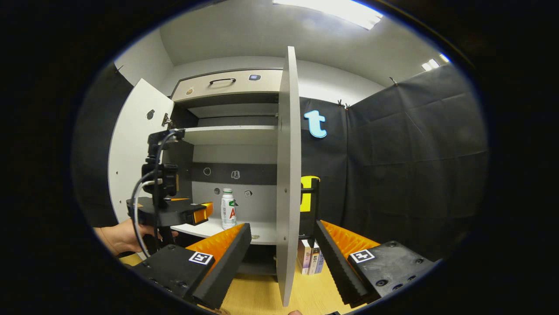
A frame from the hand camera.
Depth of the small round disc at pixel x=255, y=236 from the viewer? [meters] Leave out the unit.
0.416
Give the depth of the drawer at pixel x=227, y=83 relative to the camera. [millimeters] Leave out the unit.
392
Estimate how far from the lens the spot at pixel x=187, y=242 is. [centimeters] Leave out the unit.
40.7
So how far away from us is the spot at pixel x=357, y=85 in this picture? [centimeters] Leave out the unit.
114.6
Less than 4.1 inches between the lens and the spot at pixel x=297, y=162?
No
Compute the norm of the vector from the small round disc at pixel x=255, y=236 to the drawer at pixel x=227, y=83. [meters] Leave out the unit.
0.607
